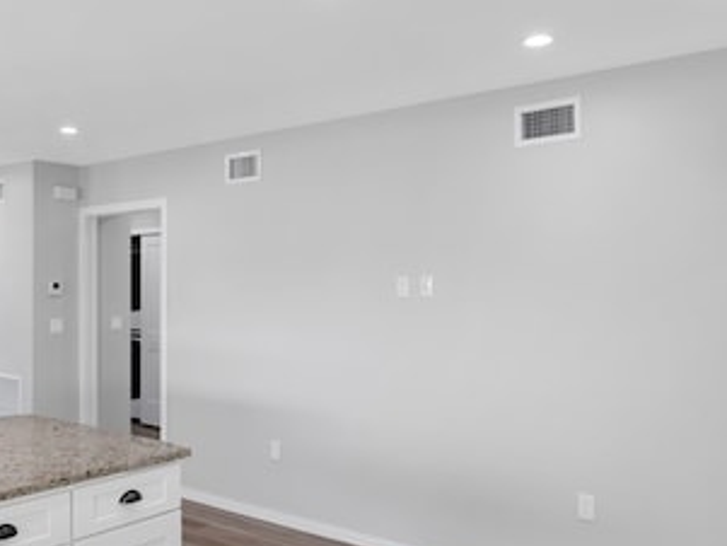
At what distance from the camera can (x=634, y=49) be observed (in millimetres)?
3507

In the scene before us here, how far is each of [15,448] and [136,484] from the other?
0.48 meters

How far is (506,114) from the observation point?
4.03 metres

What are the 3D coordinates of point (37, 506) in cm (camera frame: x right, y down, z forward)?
(-101, 73, 211)

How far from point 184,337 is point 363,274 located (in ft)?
5.07

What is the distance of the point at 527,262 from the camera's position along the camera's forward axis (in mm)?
3964

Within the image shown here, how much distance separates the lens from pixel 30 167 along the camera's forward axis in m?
5.40

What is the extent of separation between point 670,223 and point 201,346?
9.76 feet

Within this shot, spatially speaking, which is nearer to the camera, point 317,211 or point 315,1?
point 315,1

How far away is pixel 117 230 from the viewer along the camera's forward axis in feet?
19.5

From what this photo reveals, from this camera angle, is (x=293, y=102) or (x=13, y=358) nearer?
(x=293, y=102)

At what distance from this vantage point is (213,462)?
199 inches

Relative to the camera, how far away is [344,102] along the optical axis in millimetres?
4173

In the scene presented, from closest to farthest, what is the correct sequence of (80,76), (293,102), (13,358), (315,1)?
1. (315,1)
2. (80,76)
3. (293,102)
4. (13,358)

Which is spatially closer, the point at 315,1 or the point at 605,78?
the point at 315,1

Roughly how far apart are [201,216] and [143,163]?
745 millimetres

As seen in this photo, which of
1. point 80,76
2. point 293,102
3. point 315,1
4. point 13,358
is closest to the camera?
point 315,1

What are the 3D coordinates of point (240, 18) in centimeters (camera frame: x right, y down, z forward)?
(-48, -98, 280)

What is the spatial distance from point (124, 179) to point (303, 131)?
1703mm

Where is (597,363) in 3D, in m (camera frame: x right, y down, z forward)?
(1.06, 0.43, 3.80)

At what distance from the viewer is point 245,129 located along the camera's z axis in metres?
4.69

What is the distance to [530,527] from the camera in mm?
3942

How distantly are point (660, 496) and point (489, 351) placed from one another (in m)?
0.98
